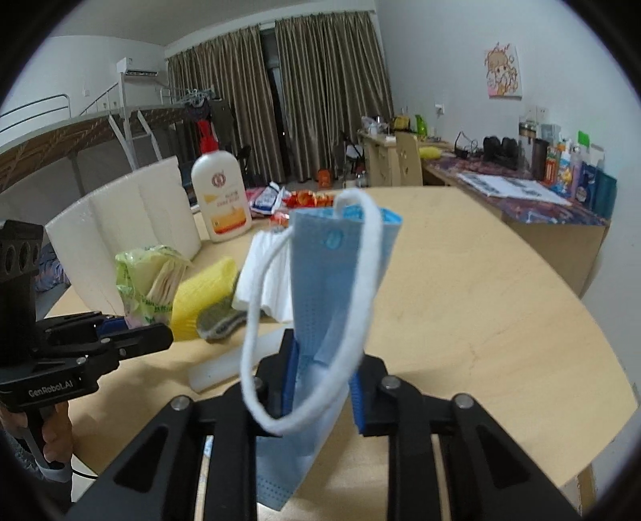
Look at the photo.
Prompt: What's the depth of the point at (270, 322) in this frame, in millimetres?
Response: 219 mm

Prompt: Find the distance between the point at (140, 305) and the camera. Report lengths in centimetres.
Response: 12.9 cm

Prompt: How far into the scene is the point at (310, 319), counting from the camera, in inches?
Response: 3.5 in

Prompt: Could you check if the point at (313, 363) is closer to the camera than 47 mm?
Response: Nope

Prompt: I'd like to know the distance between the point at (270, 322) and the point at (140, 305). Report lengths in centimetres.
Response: 11.8 cm

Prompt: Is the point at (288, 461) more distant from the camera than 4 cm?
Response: Yep

